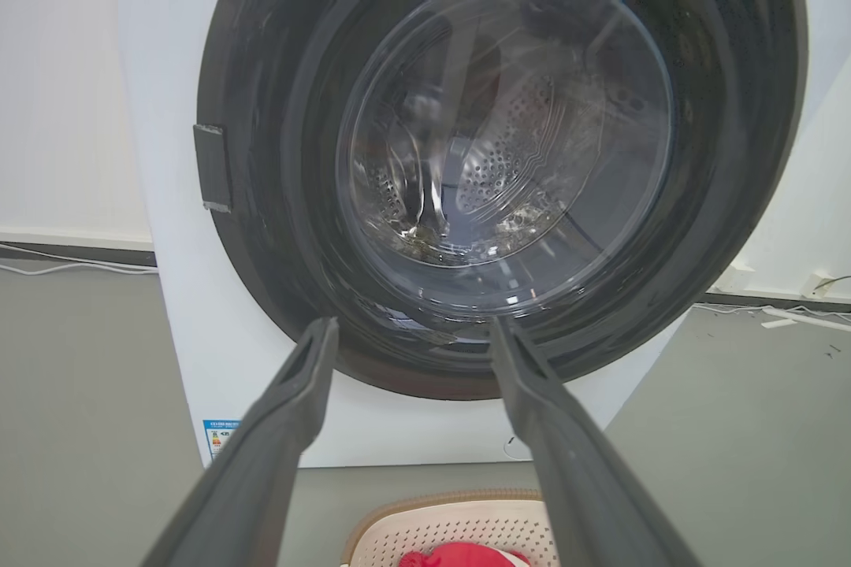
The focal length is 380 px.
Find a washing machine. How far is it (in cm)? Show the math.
Position in the image: (436, 164)
Edges: (152, 233), (748, 233)
Size in the image = 748 - 152 = 596 px
Actual size ≈ 53.5 cm
Distance from the camera = focal length · actual size / size in the image = 380 · 53.5 / 596 = 34.1 cm
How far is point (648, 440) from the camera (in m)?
0.680
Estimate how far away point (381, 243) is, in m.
0.370
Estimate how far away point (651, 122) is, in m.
0.323
